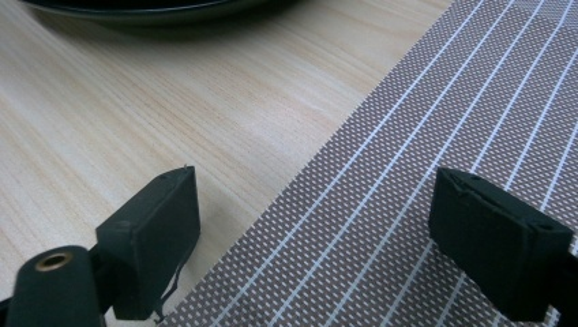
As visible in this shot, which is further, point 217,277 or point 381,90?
point 381,90

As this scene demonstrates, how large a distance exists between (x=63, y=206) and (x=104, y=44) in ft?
0.29

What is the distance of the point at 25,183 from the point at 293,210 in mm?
101

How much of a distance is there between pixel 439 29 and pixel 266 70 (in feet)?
0.31

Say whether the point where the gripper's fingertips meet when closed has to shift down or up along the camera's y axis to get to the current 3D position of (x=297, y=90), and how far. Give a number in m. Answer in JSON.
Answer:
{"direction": "up", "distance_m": 0.039}

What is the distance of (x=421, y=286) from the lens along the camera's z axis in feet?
0.30

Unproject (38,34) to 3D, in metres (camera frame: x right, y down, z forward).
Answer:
(-0.128, -0.066, 0.152)

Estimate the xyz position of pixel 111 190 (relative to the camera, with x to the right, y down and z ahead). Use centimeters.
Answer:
(-6.5, 1.0, 10.8)

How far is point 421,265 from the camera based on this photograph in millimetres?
95

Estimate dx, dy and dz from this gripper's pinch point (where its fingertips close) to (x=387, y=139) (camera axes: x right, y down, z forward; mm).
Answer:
(31, -16, 6)

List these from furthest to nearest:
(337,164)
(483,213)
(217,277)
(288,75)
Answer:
(288,75)
(337,164)
(217,277)
(483,213)

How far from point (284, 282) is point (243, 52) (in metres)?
0.11

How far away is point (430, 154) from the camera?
4.54 inches

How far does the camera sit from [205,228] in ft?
0.33

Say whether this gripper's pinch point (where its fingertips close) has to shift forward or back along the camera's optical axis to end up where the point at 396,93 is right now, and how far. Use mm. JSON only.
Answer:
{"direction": "forward", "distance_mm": 19}

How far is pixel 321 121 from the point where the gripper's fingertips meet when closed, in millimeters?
27

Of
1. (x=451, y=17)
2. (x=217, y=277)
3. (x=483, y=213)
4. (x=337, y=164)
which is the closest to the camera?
(x=483, y=213)

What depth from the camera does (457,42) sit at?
0.483 feet

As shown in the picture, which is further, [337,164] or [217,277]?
[337,164]

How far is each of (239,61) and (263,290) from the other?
0.336 ft

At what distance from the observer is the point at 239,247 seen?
98 millimetres

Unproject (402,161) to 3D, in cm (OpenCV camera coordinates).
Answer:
(4.4, -0.1, 11.4)

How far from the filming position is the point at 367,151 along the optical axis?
11.6 centimetres

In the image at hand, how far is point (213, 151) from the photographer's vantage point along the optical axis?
116 millimetres

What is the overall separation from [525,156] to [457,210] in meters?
0.07

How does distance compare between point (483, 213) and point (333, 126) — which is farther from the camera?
point (333, 126)

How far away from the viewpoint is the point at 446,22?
0.15m
